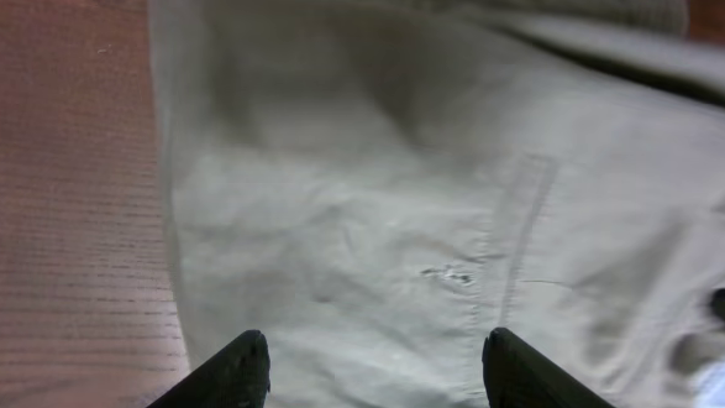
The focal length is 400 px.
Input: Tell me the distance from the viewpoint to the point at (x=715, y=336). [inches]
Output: ~13.0 in
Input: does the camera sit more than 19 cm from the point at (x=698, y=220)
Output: yes
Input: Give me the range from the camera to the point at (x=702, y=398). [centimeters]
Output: ~34.9 cm
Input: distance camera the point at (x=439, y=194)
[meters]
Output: ~0.234 m
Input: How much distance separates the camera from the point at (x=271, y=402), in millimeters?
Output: ~244 mm
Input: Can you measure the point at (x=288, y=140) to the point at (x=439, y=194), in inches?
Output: ~3.6 in
